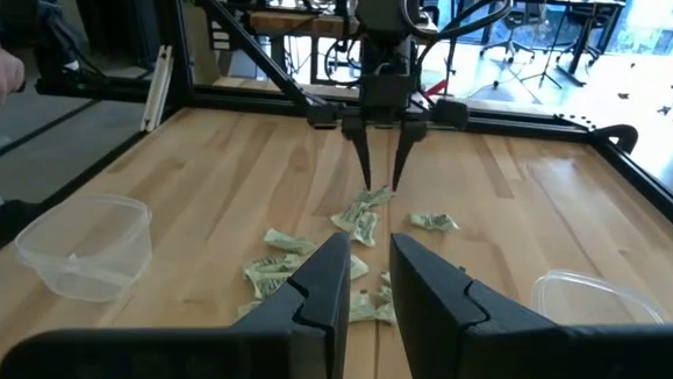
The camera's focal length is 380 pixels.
> Which has more distance from the camera: the point at (406, 121) or the point at (611, 48)?
the point at (611, 48)
> Compared with the point at (656, 115), is the point at (492, 138) farther from the camera?
no
> I need the actual distance from the point at (656, 115) to the point at (545, 141), not the on-screen one. Use centimeters. Round it. Spell it out.
three hundred thirty-five centimetres
> Which is at a greater distance from the camera, the point at (545, 141) or the point at (272, 216)?
the point at (545, 141)
> What is the true 3D distance from the point at (406, 121) to the point at (611, 48)? Use centimeters. Round it. Spell it out.
four hundred fifty-two centimetres
> Give an estimate of the distance between the point at (492, 138) and the point at (272, 216). Use centimeters. Round it. Spell it out.
forty-two centimetres
> What distance separates the point at (15, 38) from the camera? Use centimeters. Round it. Spell it out.
sixty-five centimetres
